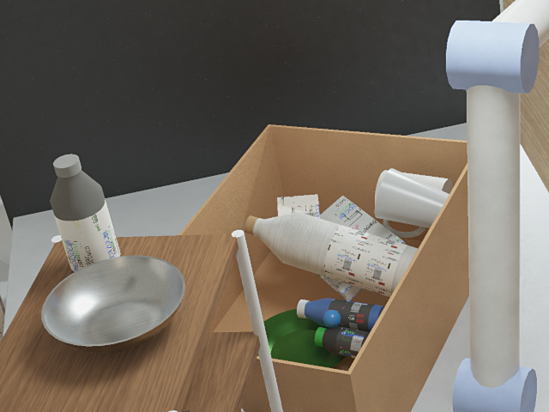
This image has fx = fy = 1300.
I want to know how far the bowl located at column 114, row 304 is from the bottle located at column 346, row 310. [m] 0.67 m
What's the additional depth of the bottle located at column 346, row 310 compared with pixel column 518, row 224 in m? 0.42 m
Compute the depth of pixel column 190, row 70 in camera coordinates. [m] 2.54 m
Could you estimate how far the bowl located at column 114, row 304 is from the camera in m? 1.51 m
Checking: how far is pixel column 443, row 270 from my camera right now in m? 2.06 m
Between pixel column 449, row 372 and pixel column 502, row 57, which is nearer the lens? pixel column 502, row 57
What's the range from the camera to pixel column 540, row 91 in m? 4.36 m
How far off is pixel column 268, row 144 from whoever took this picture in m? 2.35 m
